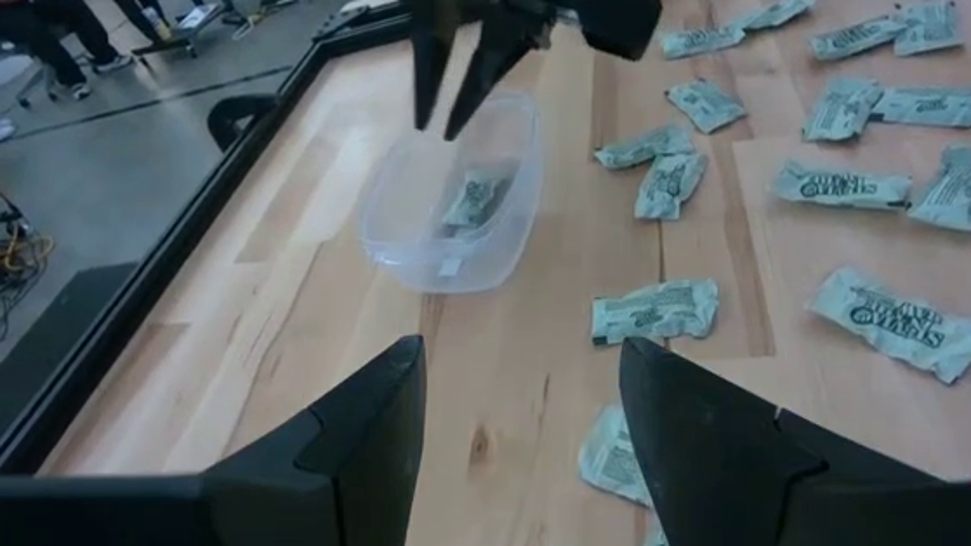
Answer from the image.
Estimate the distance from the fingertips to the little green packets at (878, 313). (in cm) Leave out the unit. 20.0
